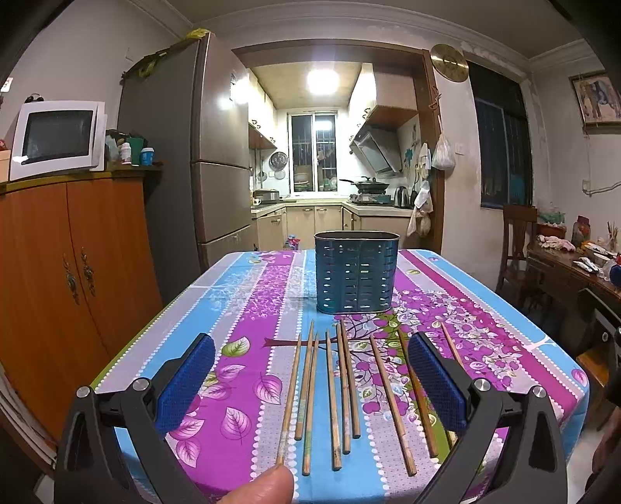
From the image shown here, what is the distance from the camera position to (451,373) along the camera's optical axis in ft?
0.238

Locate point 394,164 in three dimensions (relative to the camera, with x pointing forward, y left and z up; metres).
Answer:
(2.208, -0.878, 1.025)

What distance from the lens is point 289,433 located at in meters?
0.200

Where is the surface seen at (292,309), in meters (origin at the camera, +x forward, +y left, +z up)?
(0.459, 0.034, -0.087)

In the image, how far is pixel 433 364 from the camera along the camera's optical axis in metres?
0.082

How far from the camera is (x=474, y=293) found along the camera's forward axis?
47.5 cm

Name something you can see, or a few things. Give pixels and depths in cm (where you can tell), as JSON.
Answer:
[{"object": "blue perforated utensil holder", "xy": [356, 272], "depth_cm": 40.6}, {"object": "orange cabinet", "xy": [58, 279]}, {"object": "wooden chair", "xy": [517, 248]}, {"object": "fridge", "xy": [201, 155], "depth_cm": 84.5}, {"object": "table", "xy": [504, 333], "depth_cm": 31.1}]

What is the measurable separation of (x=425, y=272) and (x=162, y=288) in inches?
44.53

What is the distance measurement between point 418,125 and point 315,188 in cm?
224.6

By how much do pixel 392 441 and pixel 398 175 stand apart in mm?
2492

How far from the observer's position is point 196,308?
459 millimetres

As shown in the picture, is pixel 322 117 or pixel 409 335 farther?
pixel 322 117

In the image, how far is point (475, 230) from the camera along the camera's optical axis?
1503 millimetres

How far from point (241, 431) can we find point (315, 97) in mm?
3617

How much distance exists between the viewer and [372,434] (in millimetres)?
192

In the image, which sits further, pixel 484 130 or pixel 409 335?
pixel 484 130

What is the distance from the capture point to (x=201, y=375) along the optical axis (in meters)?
0.092

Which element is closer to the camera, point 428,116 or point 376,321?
point 376,321
